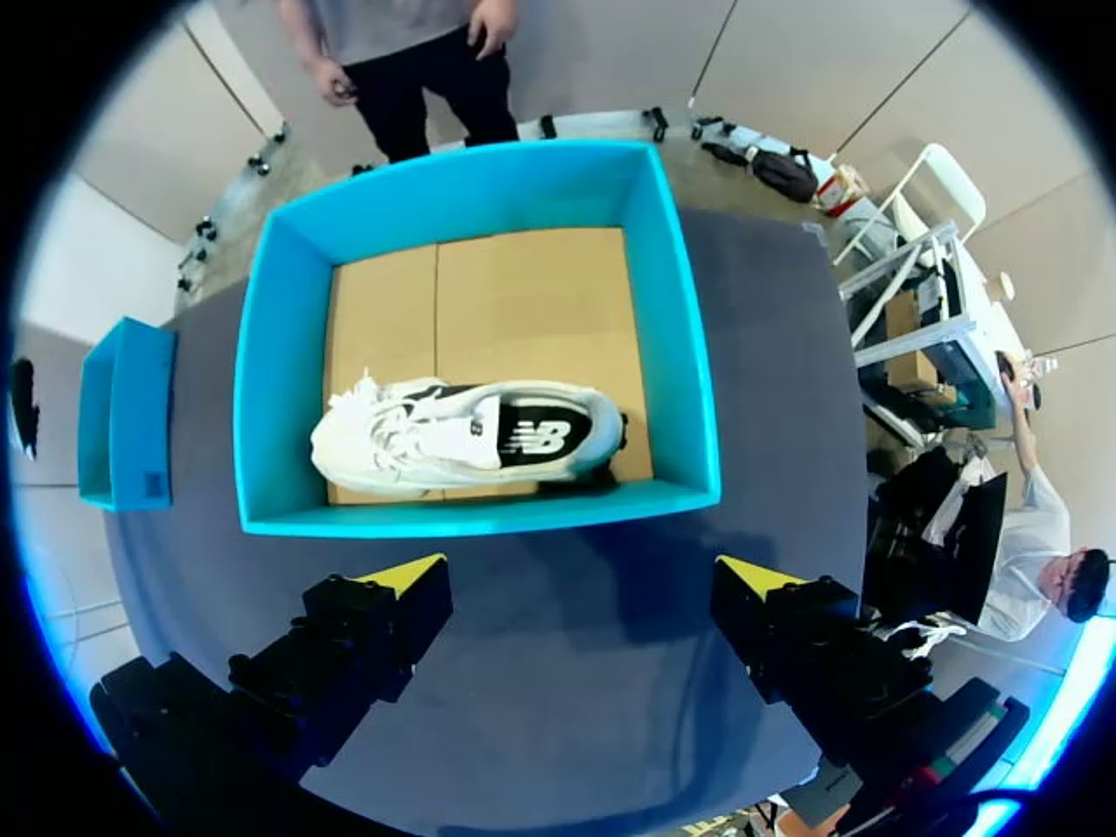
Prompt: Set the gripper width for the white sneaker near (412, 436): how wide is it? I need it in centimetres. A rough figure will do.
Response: 7

